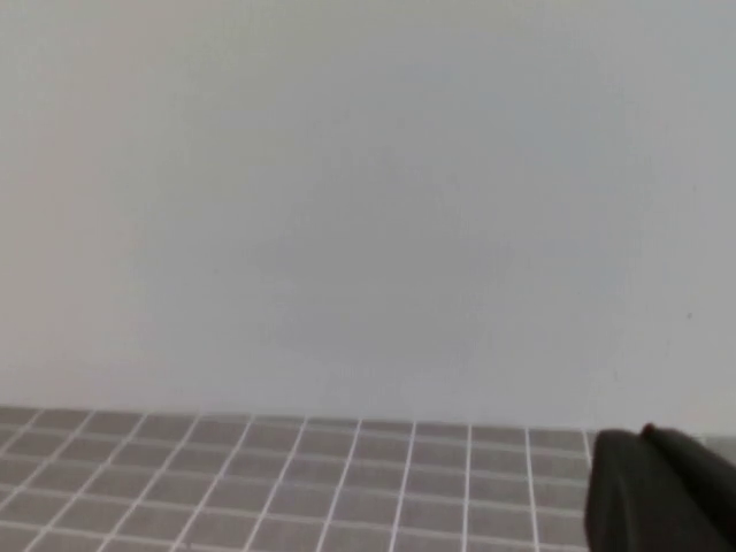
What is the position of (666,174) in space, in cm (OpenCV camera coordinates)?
(22.2, -8.7, 52.1)

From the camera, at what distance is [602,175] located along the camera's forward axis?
526 mm

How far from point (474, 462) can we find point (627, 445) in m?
0.495

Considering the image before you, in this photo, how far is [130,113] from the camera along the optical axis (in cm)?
54.7

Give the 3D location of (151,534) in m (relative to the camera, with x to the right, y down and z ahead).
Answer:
(-0.154, 0.174, 0.504)

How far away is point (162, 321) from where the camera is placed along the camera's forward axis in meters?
0.624

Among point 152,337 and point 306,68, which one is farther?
point 152,337

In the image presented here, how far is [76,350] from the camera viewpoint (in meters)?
0.648

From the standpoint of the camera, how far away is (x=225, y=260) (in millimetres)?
590

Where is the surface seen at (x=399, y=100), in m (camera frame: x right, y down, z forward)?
(0.025, -0.141, 0.519)

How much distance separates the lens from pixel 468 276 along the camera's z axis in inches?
22.45

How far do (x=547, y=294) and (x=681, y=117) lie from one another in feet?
0.535

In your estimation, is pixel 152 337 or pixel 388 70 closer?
pixel 388 70

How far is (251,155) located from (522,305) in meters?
0.251

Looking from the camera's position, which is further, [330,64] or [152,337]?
[152,337]

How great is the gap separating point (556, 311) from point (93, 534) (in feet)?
1.284

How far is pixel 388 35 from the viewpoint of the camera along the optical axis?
0.501 metres

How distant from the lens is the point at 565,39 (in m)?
0.490

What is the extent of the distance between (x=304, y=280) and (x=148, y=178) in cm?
15.0

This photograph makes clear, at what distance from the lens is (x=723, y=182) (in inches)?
20.44

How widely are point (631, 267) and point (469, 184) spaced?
14.5 cm
